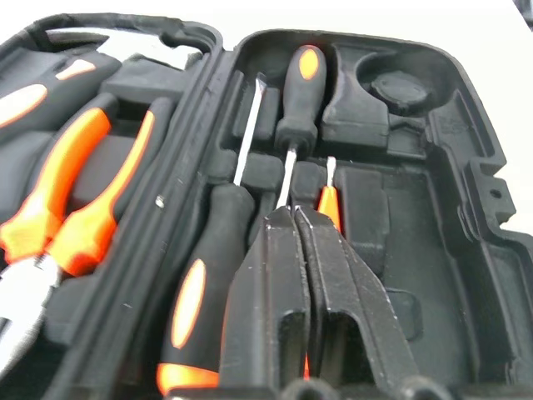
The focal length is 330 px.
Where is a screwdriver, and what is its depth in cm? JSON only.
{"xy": [296, 132], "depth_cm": 16.2}
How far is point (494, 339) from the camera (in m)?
0.113
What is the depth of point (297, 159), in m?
0.165
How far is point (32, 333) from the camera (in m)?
0.105
